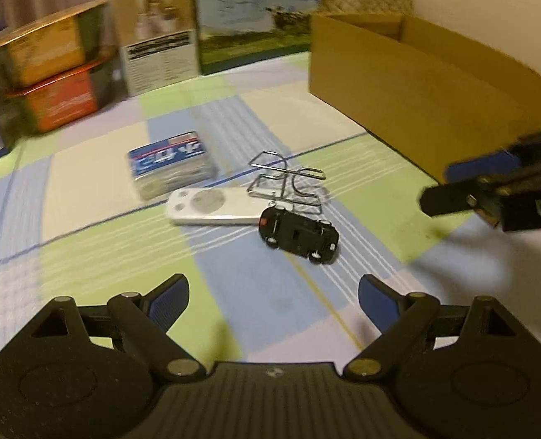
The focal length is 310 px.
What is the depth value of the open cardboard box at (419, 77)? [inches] 10 in.
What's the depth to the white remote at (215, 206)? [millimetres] 271 mm.
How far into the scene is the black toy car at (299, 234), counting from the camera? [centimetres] 24 cm.
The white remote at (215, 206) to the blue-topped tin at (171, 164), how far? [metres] 0.06 m.
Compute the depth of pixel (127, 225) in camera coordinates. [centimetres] 27 cm.
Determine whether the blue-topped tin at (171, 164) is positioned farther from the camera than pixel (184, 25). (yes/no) No.
